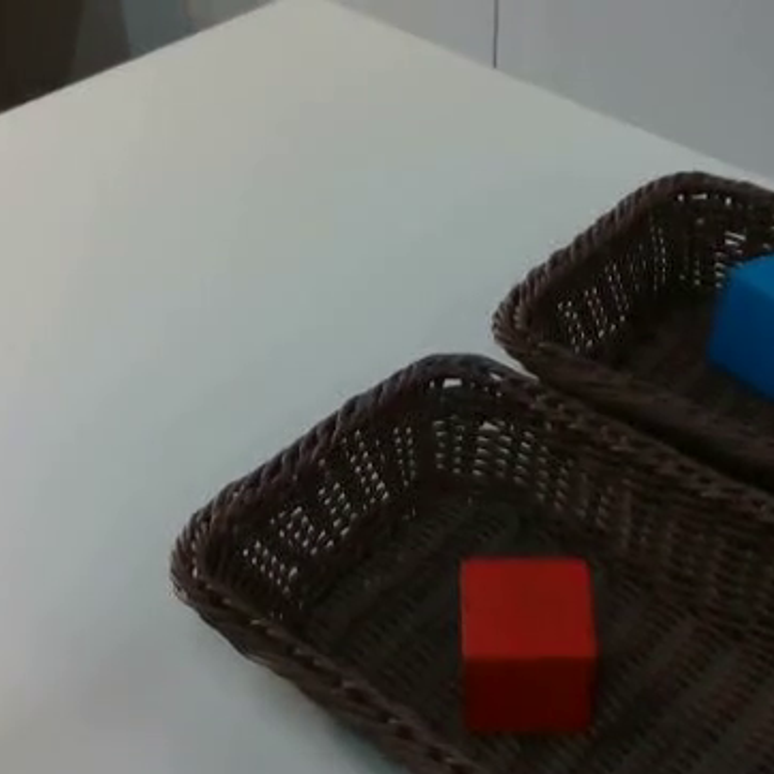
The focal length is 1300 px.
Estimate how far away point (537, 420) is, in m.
0.58
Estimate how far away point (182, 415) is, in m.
0.69
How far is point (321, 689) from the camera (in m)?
0.47
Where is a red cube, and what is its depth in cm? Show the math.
Position in the image: (527, 631)
Edge pixels: (528, 559), (528, 732)
Apparent size = 732 - 559 = 173 px
Physical size ~ 6.8 cm
Distance = focal length * physical size / apparent size = 1300 * 6.8 / 173 = 51.1 cm
